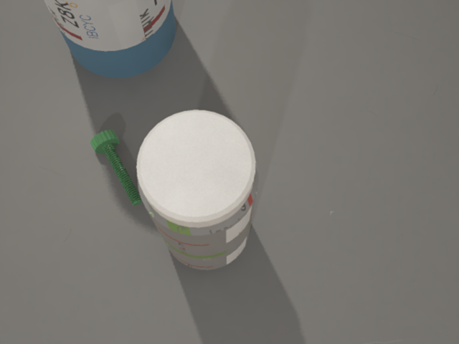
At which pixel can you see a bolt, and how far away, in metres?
(107, 147), 0.393 metres

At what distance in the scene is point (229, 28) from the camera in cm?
44.1

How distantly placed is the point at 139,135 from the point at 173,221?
6.59 inches

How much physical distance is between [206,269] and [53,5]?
0.657 feet

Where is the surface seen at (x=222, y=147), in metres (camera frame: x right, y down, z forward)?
(-0.003, -0.011, 0.257)

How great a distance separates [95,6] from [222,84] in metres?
0.121

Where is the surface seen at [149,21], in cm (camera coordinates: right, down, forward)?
(-5.5, -10.4, 37.7)

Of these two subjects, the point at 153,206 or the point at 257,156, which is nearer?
the point at 153,206

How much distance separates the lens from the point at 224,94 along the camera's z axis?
422mm

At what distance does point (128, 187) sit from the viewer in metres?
0.385

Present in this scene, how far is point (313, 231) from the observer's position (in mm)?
388

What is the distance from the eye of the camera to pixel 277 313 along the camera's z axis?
0.370m

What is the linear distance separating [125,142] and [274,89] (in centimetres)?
12.1

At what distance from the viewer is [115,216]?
391 millimetres

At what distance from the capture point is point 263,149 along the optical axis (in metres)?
0.408

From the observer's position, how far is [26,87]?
0.423 m

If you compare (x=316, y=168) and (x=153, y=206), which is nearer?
(x=153, y=206)

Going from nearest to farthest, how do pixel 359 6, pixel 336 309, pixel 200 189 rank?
pixel 200 189, pixel 336 309, pixel 359 6
